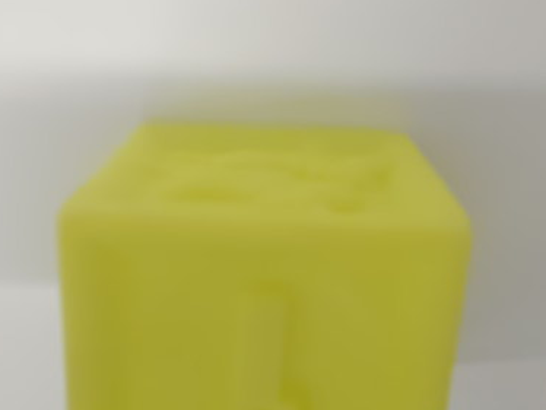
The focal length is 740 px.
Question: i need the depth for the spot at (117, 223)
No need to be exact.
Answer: 10 centimeters

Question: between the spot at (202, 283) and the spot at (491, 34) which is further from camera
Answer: the spot at (491, 34)

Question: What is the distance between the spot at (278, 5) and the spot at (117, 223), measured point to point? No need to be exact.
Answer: 6 centimeters

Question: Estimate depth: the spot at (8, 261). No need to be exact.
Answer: 15 centimeters

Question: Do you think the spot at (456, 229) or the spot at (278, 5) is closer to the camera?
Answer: the spot at (456, 229)

